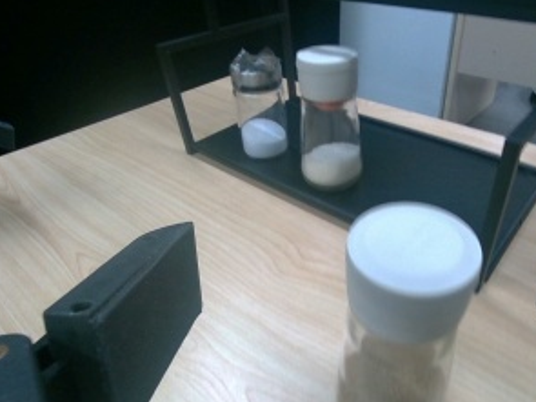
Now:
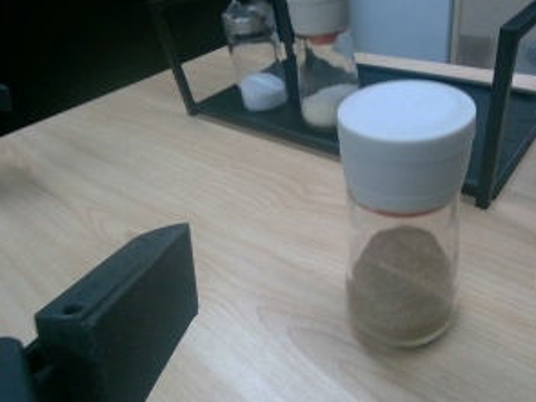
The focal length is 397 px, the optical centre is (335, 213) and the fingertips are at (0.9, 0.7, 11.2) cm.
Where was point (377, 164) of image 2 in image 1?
[383, 301]
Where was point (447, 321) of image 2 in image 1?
out of view
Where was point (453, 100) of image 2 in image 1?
[458, 241]
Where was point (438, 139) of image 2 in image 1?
[444, 294]
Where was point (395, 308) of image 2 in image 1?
out of view
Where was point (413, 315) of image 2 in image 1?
out of view
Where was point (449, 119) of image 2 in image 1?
[454, 268]
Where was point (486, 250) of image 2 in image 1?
[475, 340]
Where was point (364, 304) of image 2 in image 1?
out of view
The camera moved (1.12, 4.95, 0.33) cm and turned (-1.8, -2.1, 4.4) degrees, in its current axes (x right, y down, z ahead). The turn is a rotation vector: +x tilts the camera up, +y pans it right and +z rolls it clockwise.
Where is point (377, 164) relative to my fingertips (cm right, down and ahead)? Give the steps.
Same point in image 1: (383, 301)
Lens distortion: small
Without the rotation = (383, 301) rotated by (1.8, 2.1, -4.4) degrees = (404, 284)
Parallax in y = 284 − 164 = 120 px
Pixels from centre = 284 − 213 = 71 px
Depth = (focal length × move down − pixels from centre × move ahead) / parallax = (397 × 4.95 − 71 × 0.33) / 120 = (1965.15 − 23.43) / 120 = 1941.72 / 120 = 16.2 cm
Right of the camera = (x − centre x) × depth / focal length = (377 − 335) × 16.2 / 397 = 1.7 cm
Down from the camera = (y − centre y) × depth / focal length = (164 − 213) × 16.2 / 397 = -2.0 cm
From the fingertips = (right, down, depth) − fingertips = (1.7, -2.0, 16.2) − (0.9, 0.7, 11.2) = (0.8, -2.7, 5.0) cm
If I closed now, would that point be between the fingertips? no
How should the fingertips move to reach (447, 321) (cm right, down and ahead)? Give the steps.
Same point in image 1: out of view, so can't triangulate
Depth ≈ 23.0 cm
Right of the camera = (x − centre x) × depth / focal length = (447 − 335) × 23.0 / 397 = 6.5 cm
Down from the camera = (y − centre y) × depth / focal length = (321 − 213) × 23.0 / 397 = 6.3 cm
From the fingertips = (right, down, depth) − fingertips = (6.5, 6.3, 23.0) − (0.9, 0.7, 11.2) = (5.6, 5.6, 11.8) cm
If I closed now, would that point be between the fingertips? no
